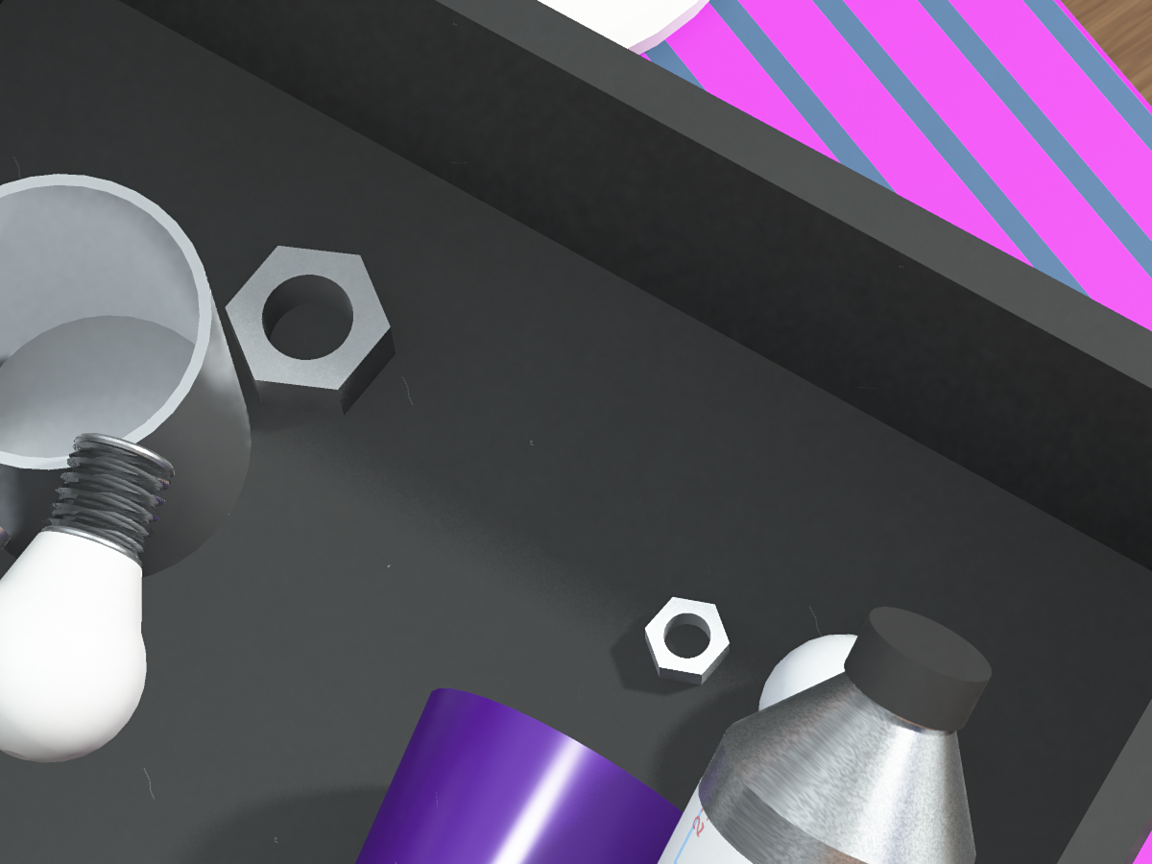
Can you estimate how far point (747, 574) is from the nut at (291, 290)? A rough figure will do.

144mm

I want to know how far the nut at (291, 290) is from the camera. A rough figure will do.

1026mm

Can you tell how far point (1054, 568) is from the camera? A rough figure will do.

1008mm

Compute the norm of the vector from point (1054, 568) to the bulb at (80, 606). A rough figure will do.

270mm

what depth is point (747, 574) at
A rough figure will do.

1009mm

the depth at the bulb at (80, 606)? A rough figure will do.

886mm

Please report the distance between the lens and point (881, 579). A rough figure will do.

1008mm

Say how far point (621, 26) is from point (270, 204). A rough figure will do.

108mm

